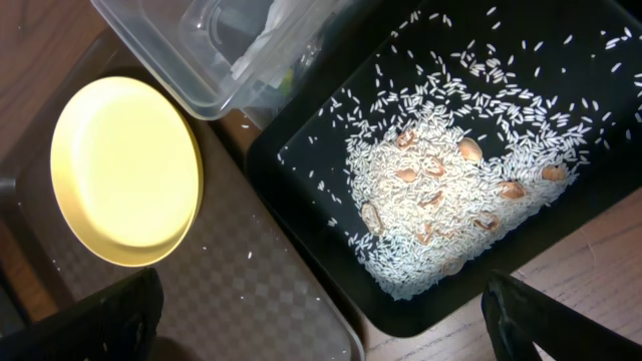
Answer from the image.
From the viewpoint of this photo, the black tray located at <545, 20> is 21.5cm away.
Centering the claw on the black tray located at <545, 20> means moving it 15.0cm to the right and 7.8cm up.
